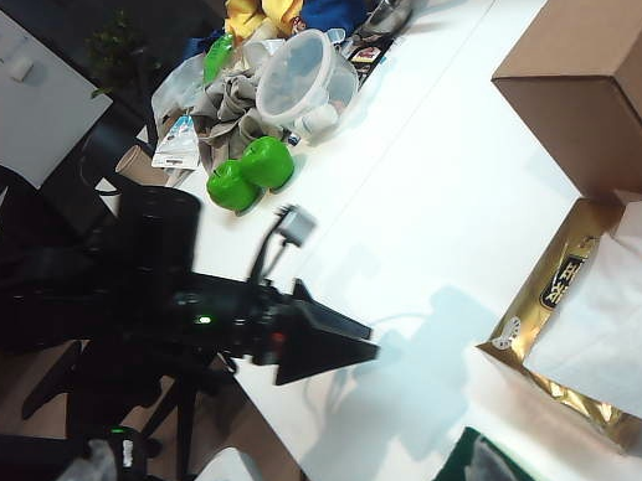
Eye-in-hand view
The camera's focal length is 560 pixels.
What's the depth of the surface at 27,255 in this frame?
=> 439 millimeters
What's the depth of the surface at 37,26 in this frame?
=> 3581 millimeters
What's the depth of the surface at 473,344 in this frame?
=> 462 millimeters
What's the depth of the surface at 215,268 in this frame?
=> 909 millimeters
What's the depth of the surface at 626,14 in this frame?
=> 285 millimeters
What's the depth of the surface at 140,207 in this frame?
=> 408 millimeters
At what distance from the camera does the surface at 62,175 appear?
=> 3771 millimeters
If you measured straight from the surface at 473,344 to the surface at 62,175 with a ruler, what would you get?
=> 3801 millimeters
